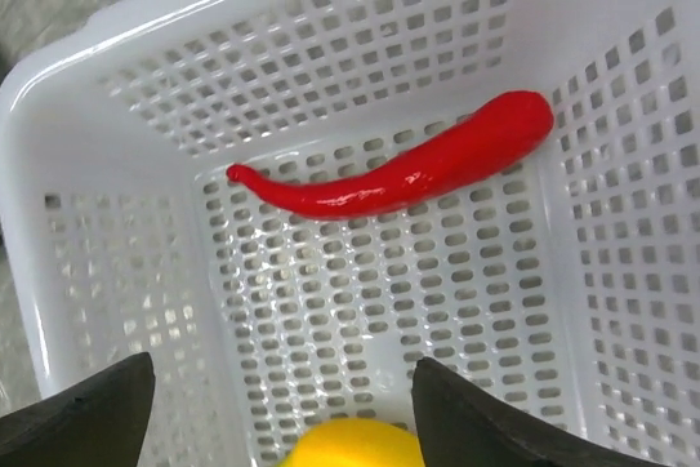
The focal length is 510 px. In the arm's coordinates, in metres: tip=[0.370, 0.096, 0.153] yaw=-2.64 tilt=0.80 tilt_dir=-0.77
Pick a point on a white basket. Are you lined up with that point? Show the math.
White basket: pixel (543, 278)
Spot straight below the gripper: (363, 312)
Error right in the image ≈ 0.090 m
Error up in the image ≈ 0.020 m
Image right, in the arm's axes = (cos(yaw), sin(yaw)) = (cos(-2.64), sin(-2.64)) = (-0.877, -0.481)
Image up, in the arm's axes = (-sin(yaw), cos(yaw)) = (0.481, -0.877)
Move = error right × image right + error up × image up = 0.090 × (-0.877, -0.481) + 0.020 × (0.481, -0.877) = (-0.069, -0.061) m
Goal = tip + move = (0.370, 0.096) + (-0.069, -0.061) = (0.301, 0.035) m
Length of the move = √((-0.069)² + (-0.061)²) = 0.092 m
Lined up (within 0.02 m)? 0.092 ≥ 0.02, so no
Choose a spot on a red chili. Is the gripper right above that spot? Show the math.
Red chili: pixel (515, 121)
Spot straight below the gripper: (363, 312)
Error right in the image ≈ 0.071 m
Error up in the image ≈ 0.090 m
Image right, in the arm's axes = (cos(yaw), sin(yaw)) = (cos(-2.64), sin(-2.64)) = (-0.877, -0.481)
Image up, in the arm's axes = (-sin(yaw), cos(yaw)) = (0.481, -0.877)
Move = error right × image right + error up × image up = 0.071 × (-0.877, -0.481) + 0.090 × (0.481, -0.877) = (-0.019, -0.113) m
Goal = tip + move = (0.370, 0.096) + (-0.019, -0.113) = (0.351, -0.017) m
Length of the move = √((-0.019)² + (-0.113)²) = 0.115 m
Lined up (within 0.02 m)? 0.115 ≥ 0.02, so no
